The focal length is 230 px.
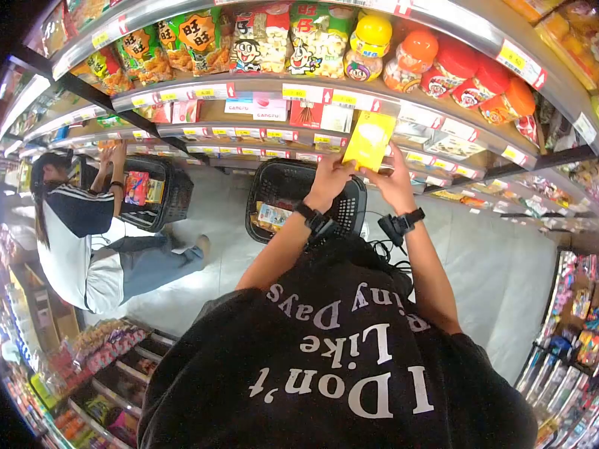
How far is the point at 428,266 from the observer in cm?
37.4

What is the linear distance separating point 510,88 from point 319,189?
0.446 m

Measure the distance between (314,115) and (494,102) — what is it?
0.453m

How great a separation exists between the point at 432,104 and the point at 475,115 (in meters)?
0.120

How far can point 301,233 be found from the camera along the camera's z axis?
41.7 cm

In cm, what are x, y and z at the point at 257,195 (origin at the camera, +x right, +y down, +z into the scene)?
(-20.0, -13.8, 106.7)

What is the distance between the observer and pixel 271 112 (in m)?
0.582

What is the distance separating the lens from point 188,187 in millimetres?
1445

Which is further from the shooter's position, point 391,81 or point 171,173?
point 171,173

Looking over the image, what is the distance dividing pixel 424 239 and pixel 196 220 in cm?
149.5

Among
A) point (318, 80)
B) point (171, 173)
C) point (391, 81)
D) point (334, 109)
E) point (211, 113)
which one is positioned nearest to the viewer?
point (391, 81)

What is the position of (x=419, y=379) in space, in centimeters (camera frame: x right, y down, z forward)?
(11.5, 15.4, 16.6)

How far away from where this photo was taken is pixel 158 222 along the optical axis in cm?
111.2

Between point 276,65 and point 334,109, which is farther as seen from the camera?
point 334,109

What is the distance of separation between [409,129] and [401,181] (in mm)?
279

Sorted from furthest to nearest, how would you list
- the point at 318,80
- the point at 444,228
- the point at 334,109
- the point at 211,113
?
the point at 444,228 > the point at 211,113 > the point at 334,109 > the point at 318,80

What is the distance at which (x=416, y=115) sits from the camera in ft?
1.252

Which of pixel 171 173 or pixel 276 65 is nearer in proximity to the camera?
pixel 276 65

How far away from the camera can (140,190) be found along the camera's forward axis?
95.5 cm

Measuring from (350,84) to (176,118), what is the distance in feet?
1.800

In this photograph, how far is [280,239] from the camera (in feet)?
1.301

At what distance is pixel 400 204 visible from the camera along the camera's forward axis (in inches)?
16.48

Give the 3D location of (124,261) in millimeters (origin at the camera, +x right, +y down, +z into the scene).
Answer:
(-800, 162, 814)
